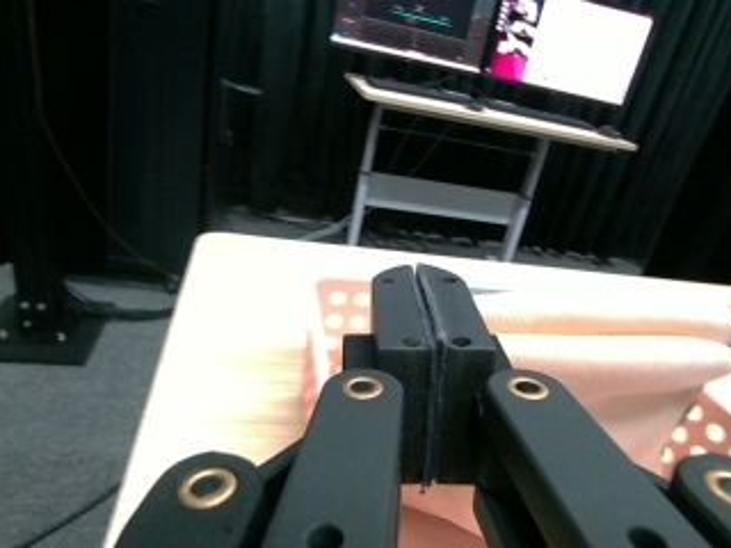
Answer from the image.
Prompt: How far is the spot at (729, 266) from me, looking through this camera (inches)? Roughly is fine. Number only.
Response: 63

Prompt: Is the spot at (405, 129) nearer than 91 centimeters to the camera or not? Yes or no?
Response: no

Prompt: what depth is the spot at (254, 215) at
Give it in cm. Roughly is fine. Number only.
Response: 243

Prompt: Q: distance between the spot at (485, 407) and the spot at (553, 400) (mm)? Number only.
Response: 9

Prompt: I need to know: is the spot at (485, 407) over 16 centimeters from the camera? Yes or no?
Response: no

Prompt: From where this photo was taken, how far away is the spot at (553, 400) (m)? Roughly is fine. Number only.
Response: 0.07

